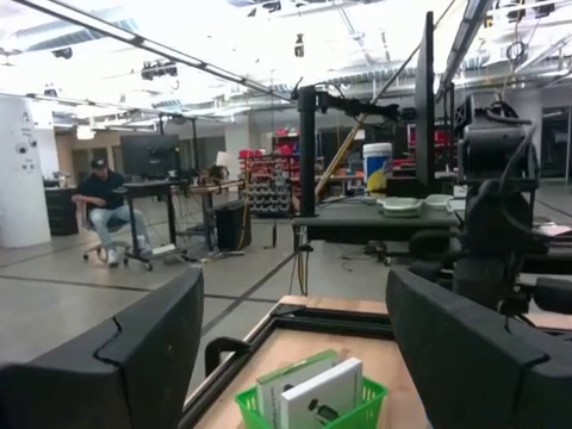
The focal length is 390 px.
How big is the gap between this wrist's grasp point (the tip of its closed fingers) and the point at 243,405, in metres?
0.394

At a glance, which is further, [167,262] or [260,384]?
[167,262]

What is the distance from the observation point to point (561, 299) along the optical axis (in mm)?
448

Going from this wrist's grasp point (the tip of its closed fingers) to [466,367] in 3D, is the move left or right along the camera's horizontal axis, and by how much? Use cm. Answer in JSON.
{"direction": "right", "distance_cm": 3.1}

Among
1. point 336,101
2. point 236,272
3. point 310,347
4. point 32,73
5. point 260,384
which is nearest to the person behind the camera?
point 260,384

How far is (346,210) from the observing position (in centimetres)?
118.2

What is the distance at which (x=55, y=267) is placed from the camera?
419.3 centimetres

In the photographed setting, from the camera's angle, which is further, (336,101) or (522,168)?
(336,101)

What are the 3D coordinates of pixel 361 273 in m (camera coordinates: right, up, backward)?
(0.651, -0.515, -3.407)

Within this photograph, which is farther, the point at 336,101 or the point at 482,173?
the point at 336,101

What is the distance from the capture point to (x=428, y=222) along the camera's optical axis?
992 millimetres

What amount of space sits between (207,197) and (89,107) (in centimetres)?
216.8

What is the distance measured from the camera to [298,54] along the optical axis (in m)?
4.723

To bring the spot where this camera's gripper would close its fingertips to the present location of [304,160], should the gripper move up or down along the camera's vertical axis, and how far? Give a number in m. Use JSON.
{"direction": "up", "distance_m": 0.181}

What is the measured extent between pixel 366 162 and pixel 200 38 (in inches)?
143.93

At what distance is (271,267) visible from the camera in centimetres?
389.2

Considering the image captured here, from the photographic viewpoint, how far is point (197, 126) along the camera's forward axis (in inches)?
203.63

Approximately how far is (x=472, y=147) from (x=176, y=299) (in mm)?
480

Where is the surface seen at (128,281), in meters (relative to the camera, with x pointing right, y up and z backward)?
(-1.515, -0.645, -3.593)

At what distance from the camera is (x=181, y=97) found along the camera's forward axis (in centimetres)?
515.1

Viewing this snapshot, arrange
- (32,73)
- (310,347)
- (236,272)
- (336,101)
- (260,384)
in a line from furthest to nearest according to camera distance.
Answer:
(32,73), (236,272), (336,101), (310,347), (260,384)

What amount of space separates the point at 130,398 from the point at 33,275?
15.590 feet

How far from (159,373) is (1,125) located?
18.726 feet

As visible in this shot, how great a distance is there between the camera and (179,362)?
8.2cm

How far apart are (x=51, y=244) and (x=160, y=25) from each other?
10.760 ft

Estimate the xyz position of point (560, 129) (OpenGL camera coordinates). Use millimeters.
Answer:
(3436, 1069, -5034)

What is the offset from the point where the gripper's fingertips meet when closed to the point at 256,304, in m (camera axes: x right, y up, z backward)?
(-0.237, -0.683, -2.895)
